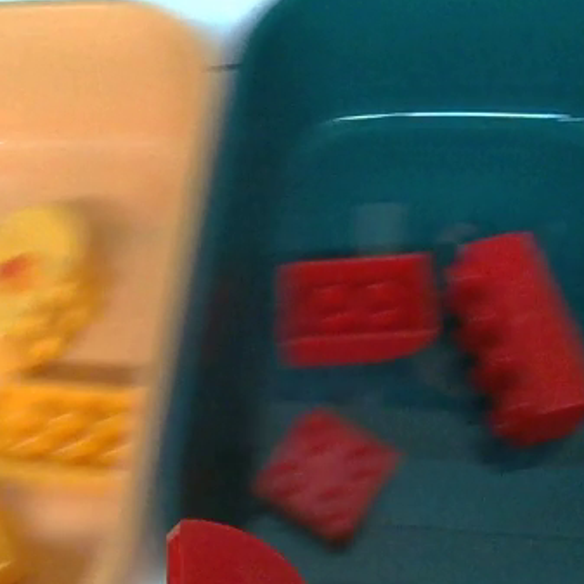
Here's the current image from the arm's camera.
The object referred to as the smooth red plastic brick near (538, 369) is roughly 6.9 cm long.
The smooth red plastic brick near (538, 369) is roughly 3.2 cm across.
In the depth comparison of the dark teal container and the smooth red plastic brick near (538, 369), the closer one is the smooth red plastic brick.
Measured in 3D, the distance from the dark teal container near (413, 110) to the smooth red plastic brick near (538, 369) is 13.6 cm.
